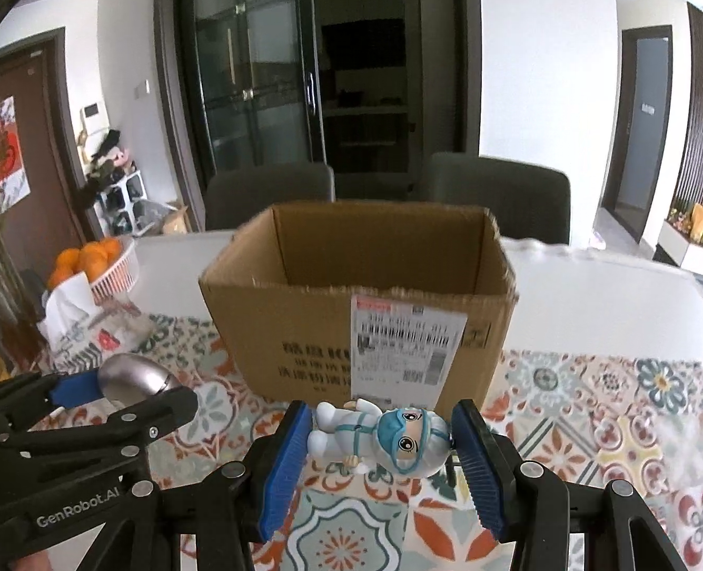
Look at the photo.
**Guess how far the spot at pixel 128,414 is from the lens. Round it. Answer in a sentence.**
The camera is separated from the spot at pixel 128,414 by 0.10 m.

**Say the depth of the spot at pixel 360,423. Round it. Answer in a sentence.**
The camera is separated from the spot at pixel 360,423 by 0.11 m.

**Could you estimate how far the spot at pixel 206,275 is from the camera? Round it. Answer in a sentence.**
The range from the camera to the spot at pixel 206,275 is 0.24 m.

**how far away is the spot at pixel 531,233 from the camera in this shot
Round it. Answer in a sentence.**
As far as I can tell, the spot at pixel 531,233 is 0.67 m from the camera.

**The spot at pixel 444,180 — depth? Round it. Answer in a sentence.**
Along the camera's viewing axis, the spot at pixel 444,180 is 0.72 m out.

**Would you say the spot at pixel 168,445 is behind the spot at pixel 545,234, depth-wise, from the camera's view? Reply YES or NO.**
NO

